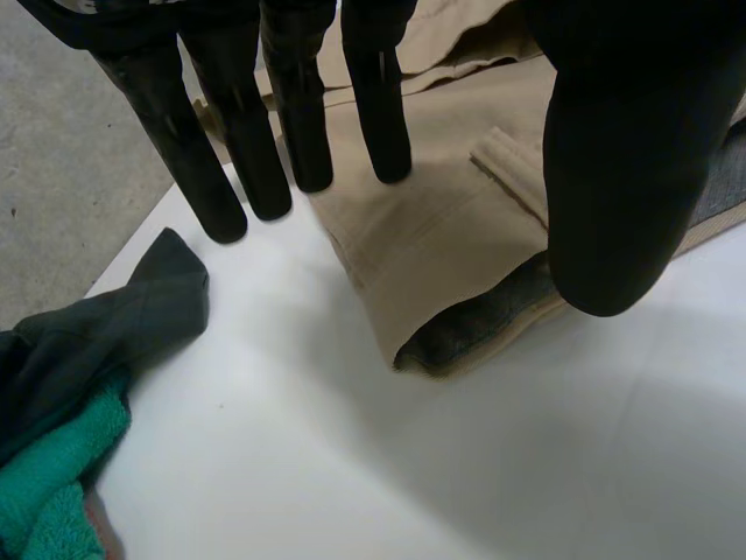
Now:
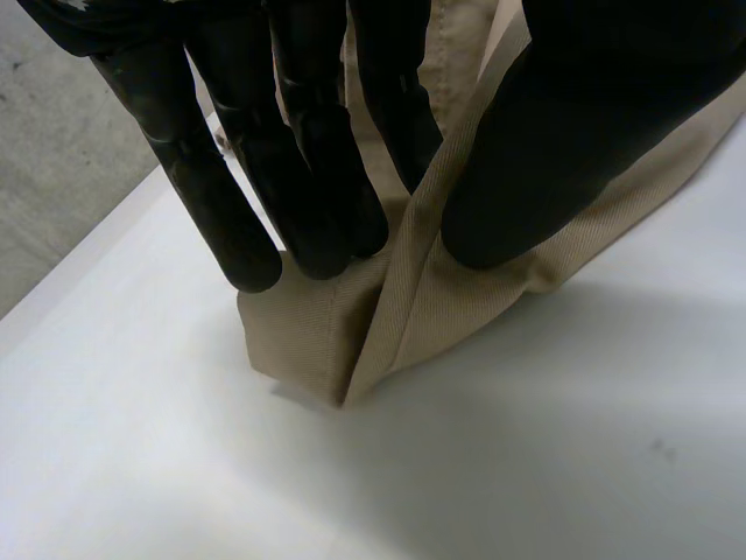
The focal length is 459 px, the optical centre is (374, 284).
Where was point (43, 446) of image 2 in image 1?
[308, 228]
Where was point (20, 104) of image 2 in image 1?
out of view
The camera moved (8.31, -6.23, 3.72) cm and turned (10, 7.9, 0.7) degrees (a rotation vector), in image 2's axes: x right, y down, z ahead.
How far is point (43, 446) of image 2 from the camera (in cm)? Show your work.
In image 1: (308, 228)
Lens distortion: small
With the camera's turn undone = (308, 228) rotated by (-10, -7.9, -0.7) degrees = (242, 309)
Shift in x = 242 − 43 = 199 px
Pixels from centre = 242 − 374 = -132 px
Depth = (focal length × move right − pixels from centre × move ahead) ÷ shift = (459 × 8.31 − (-132) × 3.72) ÷ 199 = (3814.29 − (-491.04)) ÷ 199 = 4305.33 ÷ 199 = 21.6 cm
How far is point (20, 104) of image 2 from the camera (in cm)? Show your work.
In image 1: out of view, so can't triangulate
Depth by eye ≈ 49.7 cm
